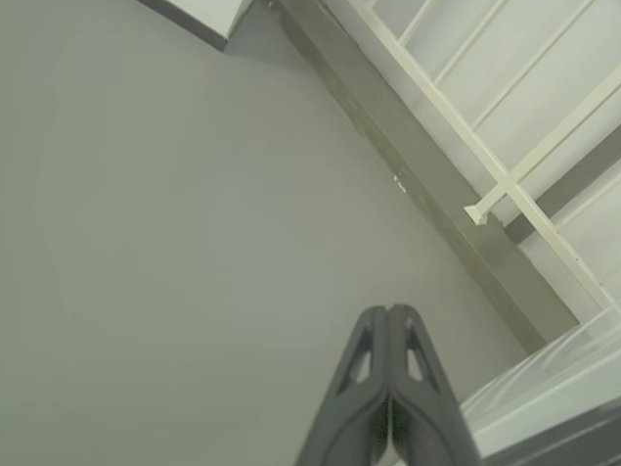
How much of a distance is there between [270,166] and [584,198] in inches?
31.41

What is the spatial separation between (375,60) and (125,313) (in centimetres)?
114.5

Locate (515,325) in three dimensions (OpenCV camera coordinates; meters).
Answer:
(0.526, 0.240, 1.175)

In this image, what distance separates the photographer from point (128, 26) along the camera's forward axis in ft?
3.980

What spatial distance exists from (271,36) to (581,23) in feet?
3.003

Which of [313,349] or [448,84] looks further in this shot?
[448,84]

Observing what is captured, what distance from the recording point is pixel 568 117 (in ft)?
3.548

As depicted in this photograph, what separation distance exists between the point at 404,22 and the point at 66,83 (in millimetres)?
924

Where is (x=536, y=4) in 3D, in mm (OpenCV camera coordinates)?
(567, -581, 1143)

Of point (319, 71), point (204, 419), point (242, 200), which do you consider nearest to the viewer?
point (204, 419)

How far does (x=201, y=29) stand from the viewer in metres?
1.263

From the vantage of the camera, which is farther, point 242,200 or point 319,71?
point 319,71

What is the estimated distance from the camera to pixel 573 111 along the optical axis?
1.069 metres

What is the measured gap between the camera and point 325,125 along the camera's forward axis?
1389mm

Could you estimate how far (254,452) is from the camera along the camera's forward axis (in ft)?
2.405

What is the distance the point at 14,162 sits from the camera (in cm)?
84.4

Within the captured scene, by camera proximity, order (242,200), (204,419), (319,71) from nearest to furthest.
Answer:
(204,419)
(242,200)
(319,71)

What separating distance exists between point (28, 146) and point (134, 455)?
1.769 feet

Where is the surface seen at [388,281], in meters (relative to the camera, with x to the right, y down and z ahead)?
(0.181, 0.113, 1.103)

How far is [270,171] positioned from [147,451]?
25.52 inches

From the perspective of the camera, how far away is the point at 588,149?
3.687 ft

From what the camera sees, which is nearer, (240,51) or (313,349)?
(313,349)

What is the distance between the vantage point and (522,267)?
1.270 metres
